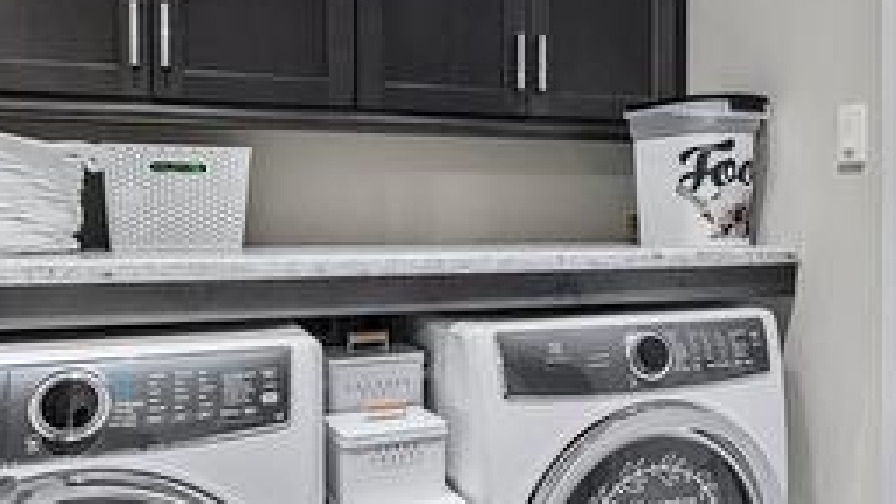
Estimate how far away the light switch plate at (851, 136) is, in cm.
172.9
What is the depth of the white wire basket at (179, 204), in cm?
181.3
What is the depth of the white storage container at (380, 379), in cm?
158.9
